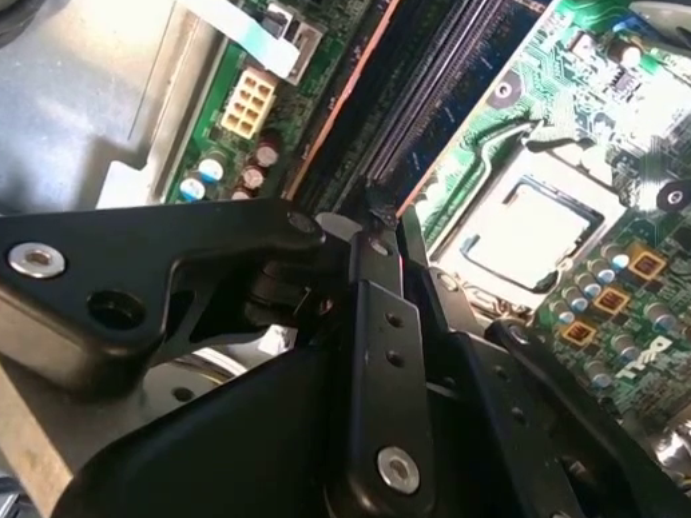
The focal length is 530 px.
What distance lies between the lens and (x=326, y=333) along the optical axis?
10.1cm

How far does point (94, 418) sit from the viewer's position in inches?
2.66

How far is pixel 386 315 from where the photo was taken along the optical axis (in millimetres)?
96

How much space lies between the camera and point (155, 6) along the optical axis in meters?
0.168

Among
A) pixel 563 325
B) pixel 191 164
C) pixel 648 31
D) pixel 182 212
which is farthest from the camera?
pixel 563 325

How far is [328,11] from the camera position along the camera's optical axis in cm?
14.9

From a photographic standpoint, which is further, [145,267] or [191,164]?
[191,164]

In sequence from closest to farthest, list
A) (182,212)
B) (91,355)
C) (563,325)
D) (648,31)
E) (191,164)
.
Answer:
(91,355) → (182,212) → (648,31) → (191,164) → (563,325)

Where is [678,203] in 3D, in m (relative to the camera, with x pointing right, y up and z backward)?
(0.118, 0.020, -0.182)

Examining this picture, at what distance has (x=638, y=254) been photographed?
7.30 inches

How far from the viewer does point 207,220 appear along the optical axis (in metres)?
0.099

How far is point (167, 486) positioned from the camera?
57mm

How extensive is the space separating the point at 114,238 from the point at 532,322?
0.171m

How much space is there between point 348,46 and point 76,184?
11.9 cm

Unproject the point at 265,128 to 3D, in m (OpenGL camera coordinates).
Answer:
(-0.025, 0.041, -0.164)

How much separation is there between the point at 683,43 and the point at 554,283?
93mm

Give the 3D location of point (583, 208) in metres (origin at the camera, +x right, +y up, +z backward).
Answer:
(0.082, 0.017, -0.179)

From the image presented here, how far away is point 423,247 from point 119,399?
0.094 m

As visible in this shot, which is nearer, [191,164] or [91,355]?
[91,355]

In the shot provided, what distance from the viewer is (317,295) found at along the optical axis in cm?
11.3

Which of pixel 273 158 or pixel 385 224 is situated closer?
pixel 385 224

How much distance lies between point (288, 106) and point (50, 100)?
9.0cm

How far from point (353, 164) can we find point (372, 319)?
87 millimetres
